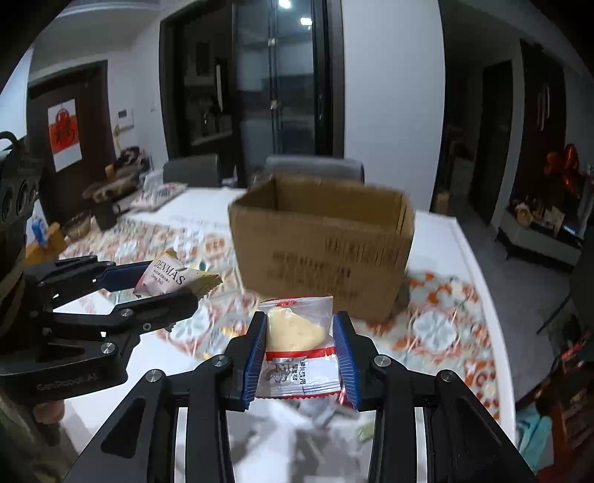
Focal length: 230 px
depth from camera for the spot at pixel column 156, row 355
1. 15cm
2. 26cm
2. 26cm
camera to the spot at pixel column 245, row 433 distance pls
1. 19cm
2. 31cm
1. 19cm
Determine whether the spot at pixel column 477, row 277 is positioned at a distance of less than 87cm from the camera.
1. Yes
2. No
1. Yes
Tell me if the spot at pixel column 137, row 94 is farther away than the spot at pixel column 320, row 314.
1. No
2. Yes
2. Yes
What is the distance between the camera and the spot at pixel column 437, row 167?
1. 56cm
2. 28cm
3. 112cm
4. 14cm
3. 112cm
